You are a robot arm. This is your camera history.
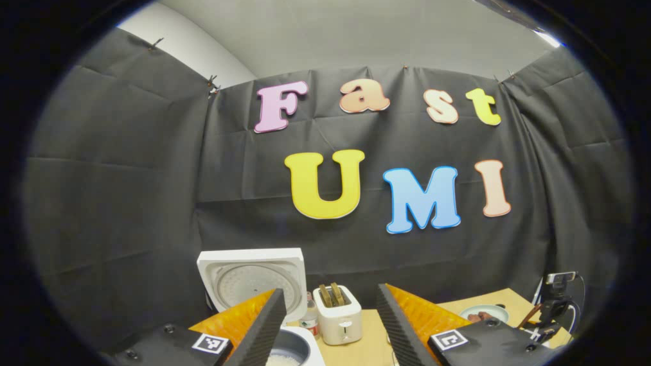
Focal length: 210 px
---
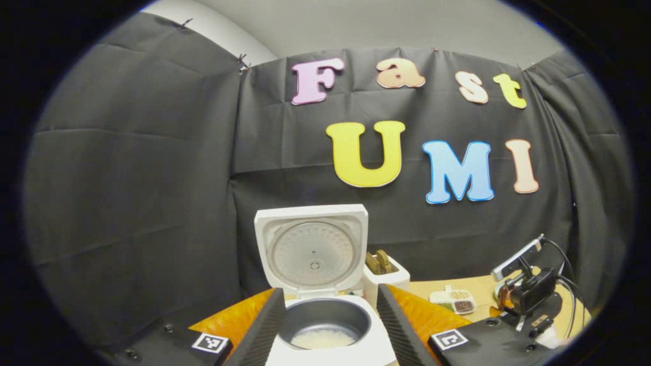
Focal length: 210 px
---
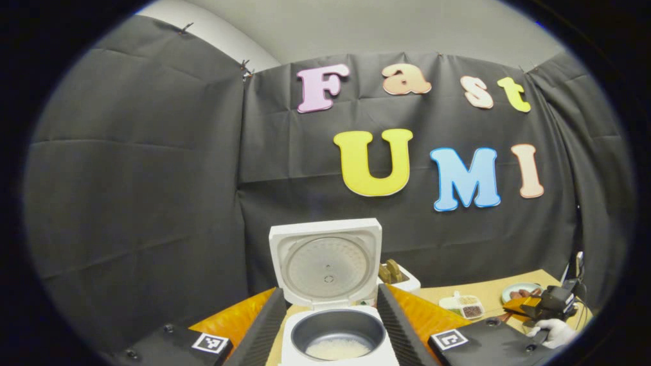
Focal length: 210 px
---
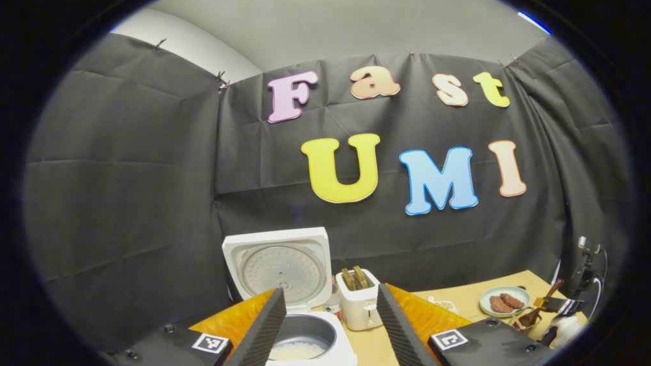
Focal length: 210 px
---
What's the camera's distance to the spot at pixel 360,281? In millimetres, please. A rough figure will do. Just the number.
603

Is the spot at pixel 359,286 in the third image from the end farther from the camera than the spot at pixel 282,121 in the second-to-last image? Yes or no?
no

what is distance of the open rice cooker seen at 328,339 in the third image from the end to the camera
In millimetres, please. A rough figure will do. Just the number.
384

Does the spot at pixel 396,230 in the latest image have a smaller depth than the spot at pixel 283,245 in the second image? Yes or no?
no

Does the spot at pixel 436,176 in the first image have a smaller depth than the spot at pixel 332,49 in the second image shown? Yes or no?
yes

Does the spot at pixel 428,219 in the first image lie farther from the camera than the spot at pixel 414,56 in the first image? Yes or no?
no

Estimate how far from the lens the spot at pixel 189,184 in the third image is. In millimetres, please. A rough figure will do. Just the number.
735

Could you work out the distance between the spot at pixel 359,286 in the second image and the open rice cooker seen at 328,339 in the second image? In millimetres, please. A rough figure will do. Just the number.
239

